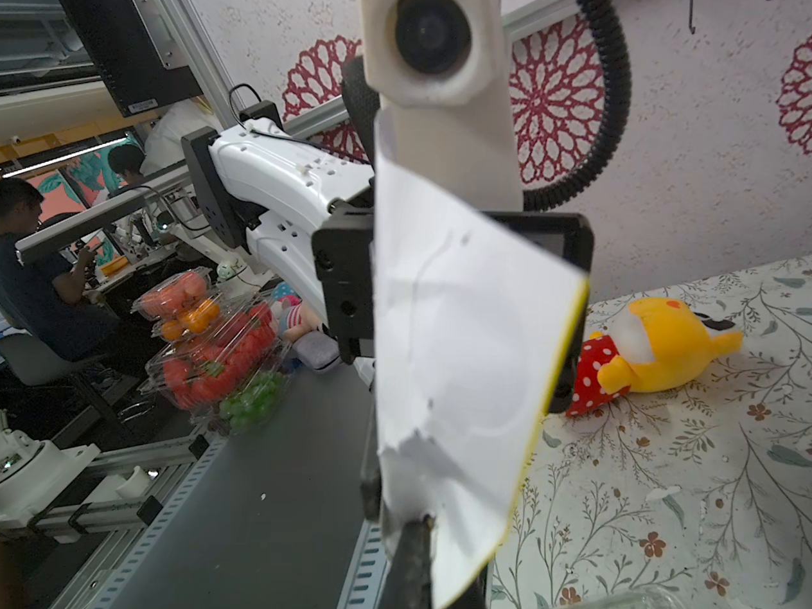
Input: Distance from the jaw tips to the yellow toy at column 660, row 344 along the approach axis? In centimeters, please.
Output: Approximately 29.7 centimeters.
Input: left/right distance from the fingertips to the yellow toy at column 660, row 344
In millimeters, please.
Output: 221 millimeters to the right or so.
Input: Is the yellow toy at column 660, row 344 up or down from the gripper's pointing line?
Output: The gripper should go down.
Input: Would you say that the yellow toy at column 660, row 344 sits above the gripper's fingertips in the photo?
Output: Yes.
